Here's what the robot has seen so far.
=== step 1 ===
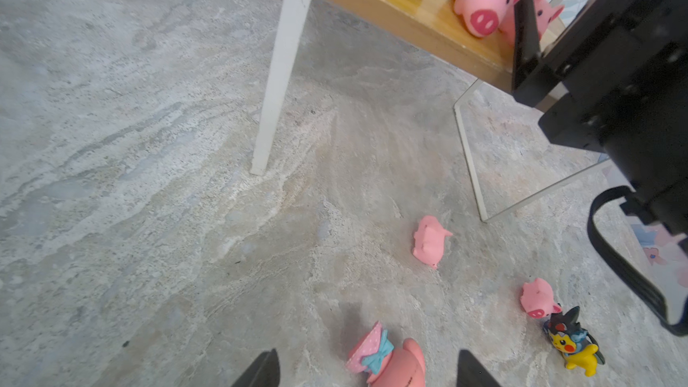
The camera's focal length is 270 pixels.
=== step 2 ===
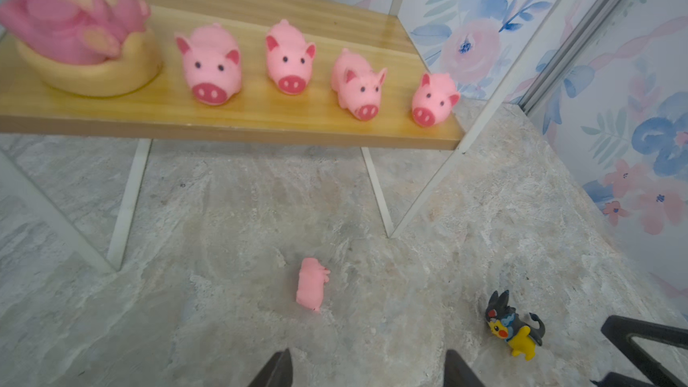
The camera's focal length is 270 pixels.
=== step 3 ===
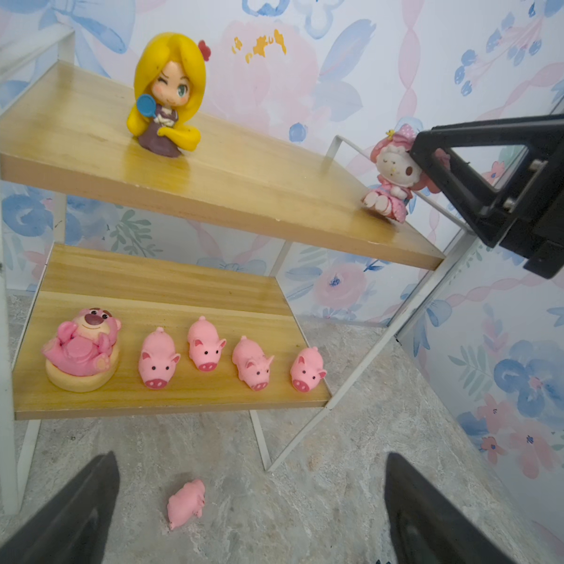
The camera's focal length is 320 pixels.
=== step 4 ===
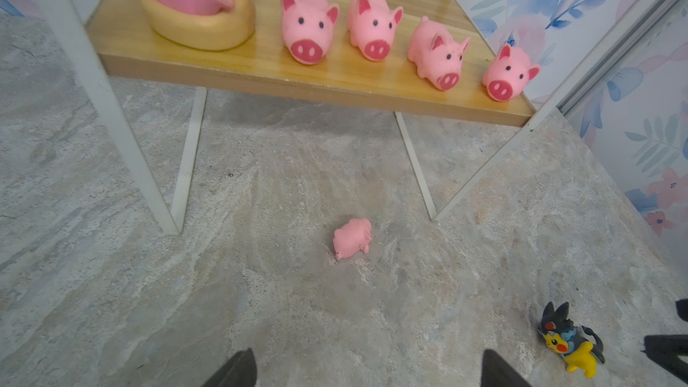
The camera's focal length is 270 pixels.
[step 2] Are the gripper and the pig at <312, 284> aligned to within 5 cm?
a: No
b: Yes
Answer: a
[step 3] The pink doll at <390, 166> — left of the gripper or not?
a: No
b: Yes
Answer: a
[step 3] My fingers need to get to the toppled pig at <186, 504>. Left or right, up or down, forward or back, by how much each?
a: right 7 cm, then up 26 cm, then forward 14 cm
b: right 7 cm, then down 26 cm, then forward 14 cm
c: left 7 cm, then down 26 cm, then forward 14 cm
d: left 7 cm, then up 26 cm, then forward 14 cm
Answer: c
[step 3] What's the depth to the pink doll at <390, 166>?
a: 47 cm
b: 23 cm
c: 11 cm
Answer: b
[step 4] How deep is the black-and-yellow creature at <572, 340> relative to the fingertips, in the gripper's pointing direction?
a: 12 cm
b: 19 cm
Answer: a
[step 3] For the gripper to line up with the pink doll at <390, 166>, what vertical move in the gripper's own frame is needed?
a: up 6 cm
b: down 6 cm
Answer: a
